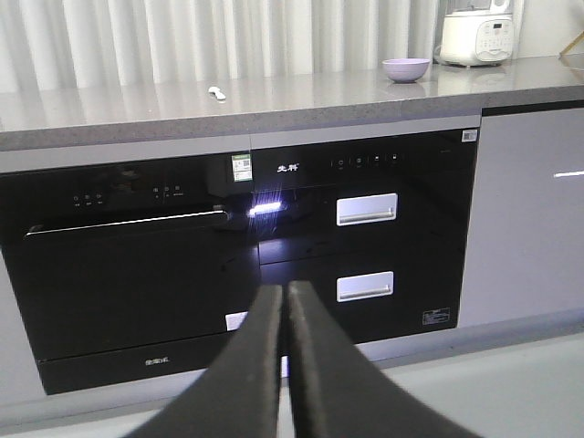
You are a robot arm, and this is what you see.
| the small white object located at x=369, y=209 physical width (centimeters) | 7.3 |
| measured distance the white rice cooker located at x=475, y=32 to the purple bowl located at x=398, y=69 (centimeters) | 40.5 |
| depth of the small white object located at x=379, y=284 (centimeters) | 126.8 |
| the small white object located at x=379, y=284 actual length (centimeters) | 15.9 |
